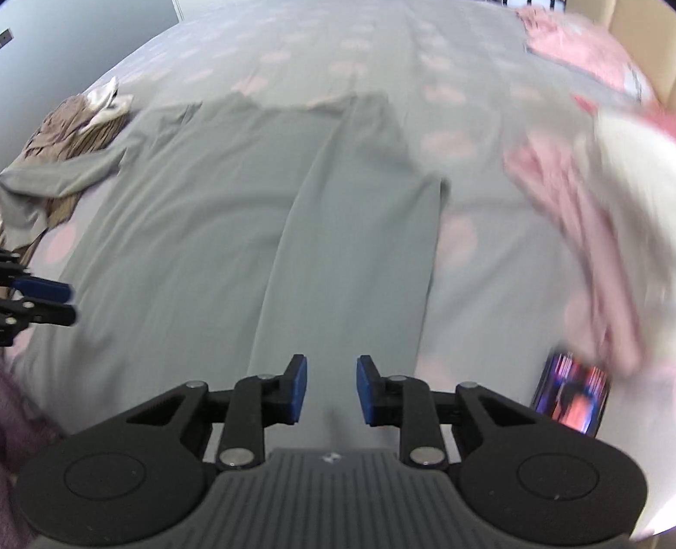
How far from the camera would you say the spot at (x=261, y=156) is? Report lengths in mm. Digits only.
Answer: 364
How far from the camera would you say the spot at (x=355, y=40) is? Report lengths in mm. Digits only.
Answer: 578
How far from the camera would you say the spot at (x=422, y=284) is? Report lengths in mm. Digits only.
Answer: 262
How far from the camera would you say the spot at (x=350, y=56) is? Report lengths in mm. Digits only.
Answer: 522
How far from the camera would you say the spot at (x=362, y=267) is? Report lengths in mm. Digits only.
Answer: 274
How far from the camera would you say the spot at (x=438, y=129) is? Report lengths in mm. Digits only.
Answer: 373
